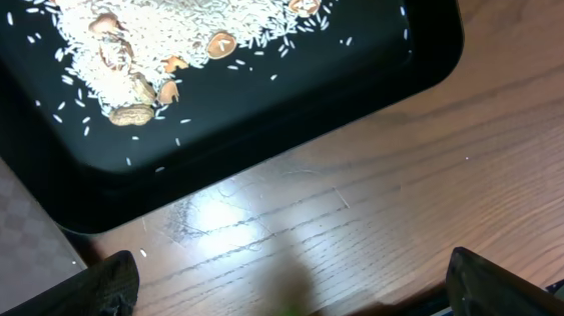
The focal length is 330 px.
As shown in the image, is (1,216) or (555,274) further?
(555,274)

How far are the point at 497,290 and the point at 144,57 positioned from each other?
211mm

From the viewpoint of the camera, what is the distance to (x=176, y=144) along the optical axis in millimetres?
229

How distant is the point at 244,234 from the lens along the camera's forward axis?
263mm

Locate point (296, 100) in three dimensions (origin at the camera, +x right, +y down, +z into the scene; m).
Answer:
(0.010, -0.041, 0.230)

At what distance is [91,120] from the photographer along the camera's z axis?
0.217 meters

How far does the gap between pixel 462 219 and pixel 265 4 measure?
0.793 feet

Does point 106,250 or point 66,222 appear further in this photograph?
point 106,250

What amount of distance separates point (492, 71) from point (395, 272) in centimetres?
18.7

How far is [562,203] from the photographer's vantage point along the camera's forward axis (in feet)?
0.965

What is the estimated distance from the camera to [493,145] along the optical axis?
26.4 cm

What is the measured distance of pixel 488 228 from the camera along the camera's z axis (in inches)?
11.49

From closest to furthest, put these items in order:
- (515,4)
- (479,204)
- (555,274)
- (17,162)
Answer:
(17,162) → (515,4) → (479,204) → (555,274)

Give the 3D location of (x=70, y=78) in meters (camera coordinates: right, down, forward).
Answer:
(-0.134, -0.051, 0.206)

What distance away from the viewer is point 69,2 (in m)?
0.190

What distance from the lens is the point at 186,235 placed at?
10.11 inches

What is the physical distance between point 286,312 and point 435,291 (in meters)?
0.145
